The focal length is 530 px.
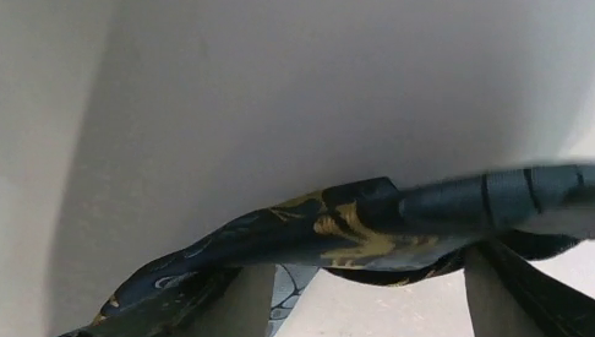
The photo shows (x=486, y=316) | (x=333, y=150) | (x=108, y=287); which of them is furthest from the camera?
(x=108, y=287)

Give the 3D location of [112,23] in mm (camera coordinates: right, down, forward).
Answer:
(-47, -37, 144)

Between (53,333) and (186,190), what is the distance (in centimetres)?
9.9

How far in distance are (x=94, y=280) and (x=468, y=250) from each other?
0.443ft

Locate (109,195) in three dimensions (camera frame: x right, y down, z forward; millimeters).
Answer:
(-59, 9, 176)

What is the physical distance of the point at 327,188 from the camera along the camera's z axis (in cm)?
16.0

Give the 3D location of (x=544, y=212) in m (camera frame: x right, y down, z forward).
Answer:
(0.045, 0.008, 0.092)

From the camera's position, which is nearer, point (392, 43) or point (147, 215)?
point (392, 43)

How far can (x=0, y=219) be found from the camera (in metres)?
0.19

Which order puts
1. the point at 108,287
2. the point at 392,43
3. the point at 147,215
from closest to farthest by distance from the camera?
the point at 392,43 < the point at 147,215 < the point at 108,287

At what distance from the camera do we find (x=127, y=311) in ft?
0.32

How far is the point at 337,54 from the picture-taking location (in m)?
0.14

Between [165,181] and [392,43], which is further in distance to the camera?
[165,181]

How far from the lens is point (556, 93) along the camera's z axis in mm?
132

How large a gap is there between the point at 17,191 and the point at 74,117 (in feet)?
0.13

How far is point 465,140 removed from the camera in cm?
14.4

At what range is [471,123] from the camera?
141mm

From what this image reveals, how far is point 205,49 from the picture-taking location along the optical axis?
14.3cm

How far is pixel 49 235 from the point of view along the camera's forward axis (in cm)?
19.0

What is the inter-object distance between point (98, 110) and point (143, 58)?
2.3 cm

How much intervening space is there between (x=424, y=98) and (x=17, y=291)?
166 mm

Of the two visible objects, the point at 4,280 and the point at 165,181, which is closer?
the point at 165,181
